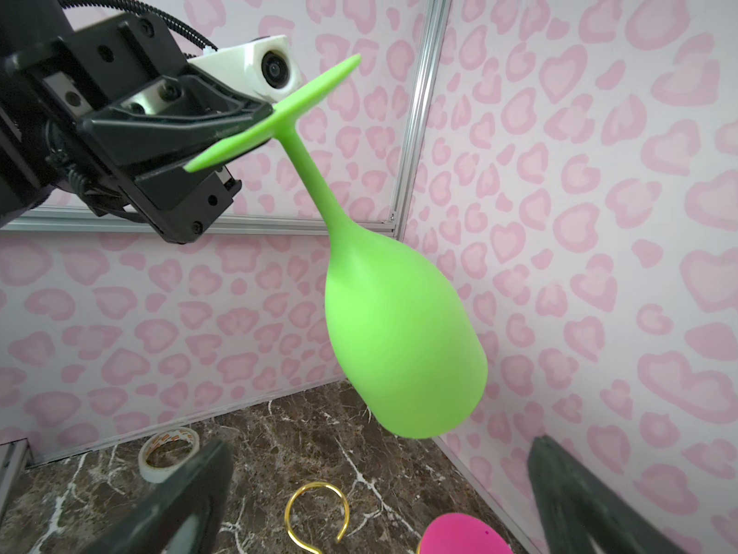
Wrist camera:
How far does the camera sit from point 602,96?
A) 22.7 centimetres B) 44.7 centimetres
B
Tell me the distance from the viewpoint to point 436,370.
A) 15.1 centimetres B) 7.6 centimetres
A
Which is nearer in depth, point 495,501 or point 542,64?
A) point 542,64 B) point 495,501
A
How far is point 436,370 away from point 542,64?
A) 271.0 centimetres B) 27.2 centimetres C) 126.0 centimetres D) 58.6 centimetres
D
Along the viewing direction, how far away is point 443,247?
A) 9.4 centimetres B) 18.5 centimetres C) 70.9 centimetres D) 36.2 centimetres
C
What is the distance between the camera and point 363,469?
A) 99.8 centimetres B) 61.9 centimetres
B
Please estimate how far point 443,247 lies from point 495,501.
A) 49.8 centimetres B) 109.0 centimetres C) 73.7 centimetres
A
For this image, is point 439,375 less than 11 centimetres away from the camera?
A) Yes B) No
B
